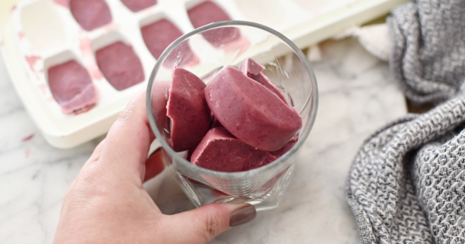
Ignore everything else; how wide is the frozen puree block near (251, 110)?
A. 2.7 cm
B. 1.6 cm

A

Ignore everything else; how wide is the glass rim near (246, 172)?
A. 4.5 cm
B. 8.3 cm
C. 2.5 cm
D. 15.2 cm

B

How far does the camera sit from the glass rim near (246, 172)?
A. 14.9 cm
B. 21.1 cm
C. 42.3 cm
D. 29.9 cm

D

